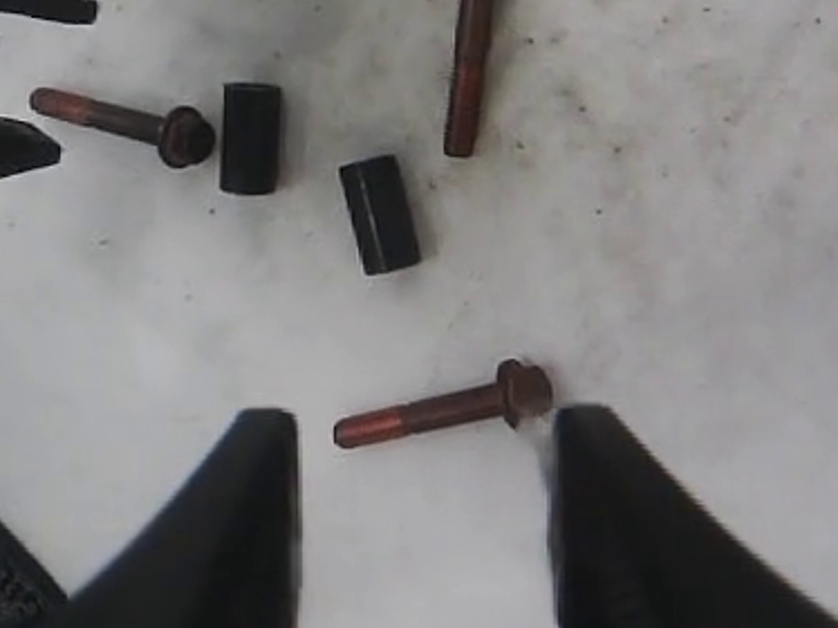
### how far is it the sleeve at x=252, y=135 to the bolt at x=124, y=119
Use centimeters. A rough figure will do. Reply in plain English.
The distance from the sleeve at x=252, y=135 to the bolt at x=124, y=119 is 5 centimeters.

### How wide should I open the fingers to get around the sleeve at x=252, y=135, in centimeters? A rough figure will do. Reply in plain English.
The real width of the sleeve at x=252, y=135 is roughly 2 centimeters.

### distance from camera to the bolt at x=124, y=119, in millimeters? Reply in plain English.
Seen from the camera, the bolt at x=124, y=119 lies at a depth of 358 millimeters.

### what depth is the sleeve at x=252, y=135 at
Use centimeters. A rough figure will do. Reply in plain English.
The sleeve at x=252, y=135 appears at a camera distance of 34 centimeters.

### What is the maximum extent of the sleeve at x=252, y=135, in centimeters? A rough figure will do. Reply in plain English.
From one end to the other, the sleeve at x=252, y=135 is roughly 3 centimeters.

